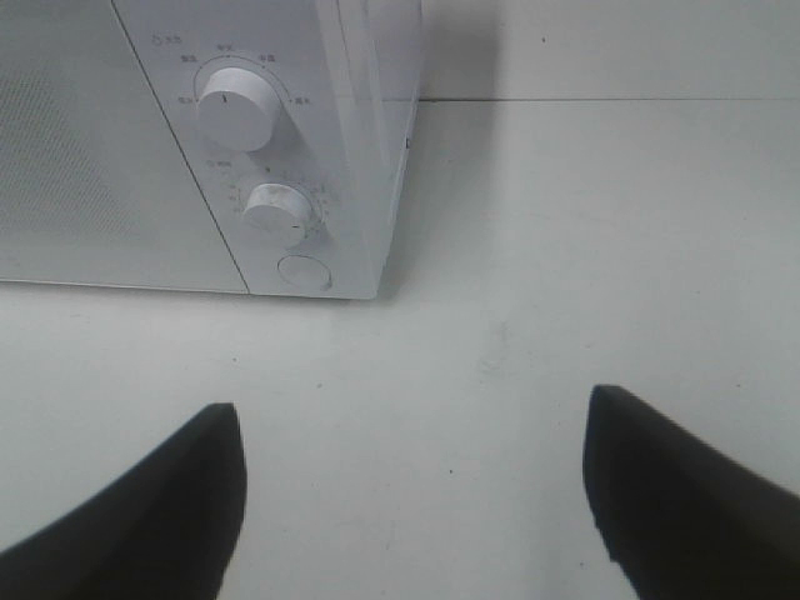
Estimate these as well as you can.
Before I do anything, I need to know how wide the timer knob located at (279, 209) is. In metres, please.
0.038
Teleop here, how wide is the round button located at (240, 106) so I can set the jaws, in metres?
0.036
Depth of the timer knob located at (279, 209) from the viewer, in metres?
0.351
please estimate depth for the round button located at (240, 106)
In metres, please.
0.298
